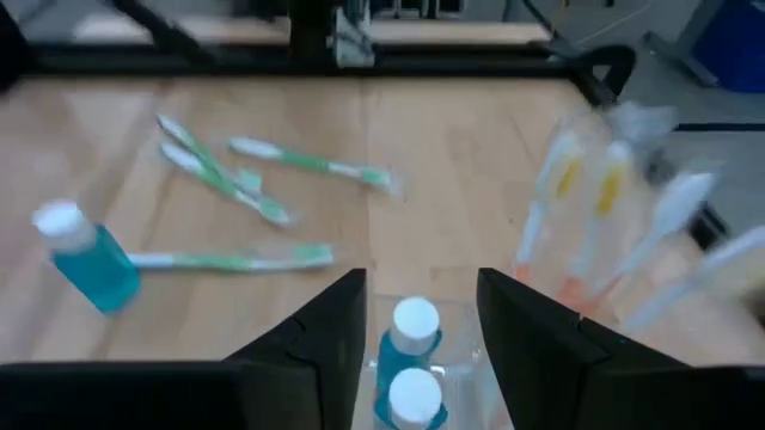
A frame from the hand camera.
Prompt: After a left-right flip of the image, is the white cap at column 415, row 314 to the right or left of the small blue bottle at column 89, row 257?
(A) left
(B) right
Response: (A) left

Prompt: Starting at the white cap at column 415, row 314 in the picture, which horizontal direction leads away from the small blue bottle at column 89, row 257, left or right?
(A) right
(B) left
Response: (A) right

